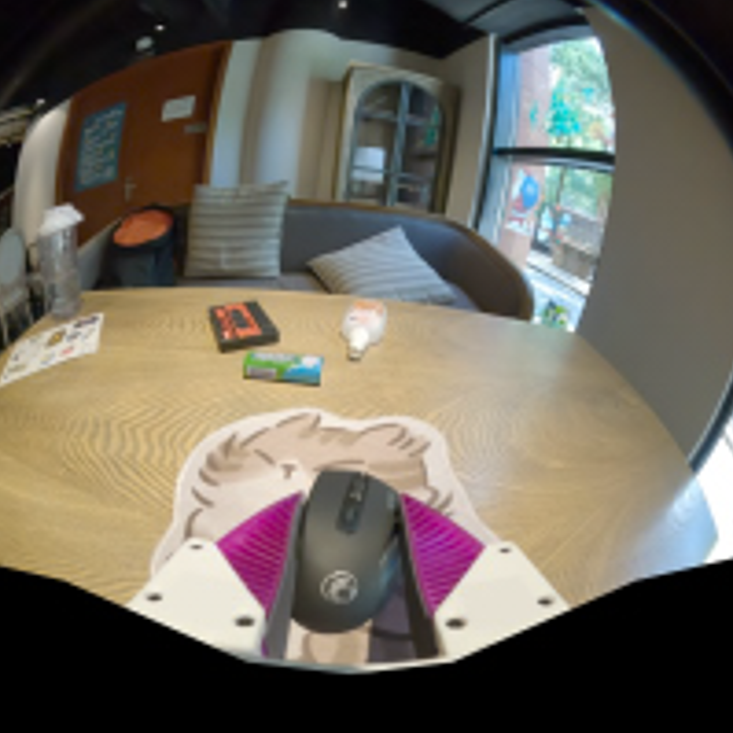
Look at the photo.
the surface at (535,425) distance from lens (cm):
33.7
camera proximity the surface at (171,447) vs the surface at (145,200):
surface at (171,447)
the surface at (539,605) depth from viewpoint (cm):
6.0
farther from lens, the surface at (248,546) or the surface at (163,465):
surface at (163,465)
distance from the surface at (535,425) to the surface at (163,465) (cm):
38.5
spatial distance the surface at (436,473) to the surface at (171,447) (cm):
23.1
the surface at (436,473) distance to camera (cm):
26.0
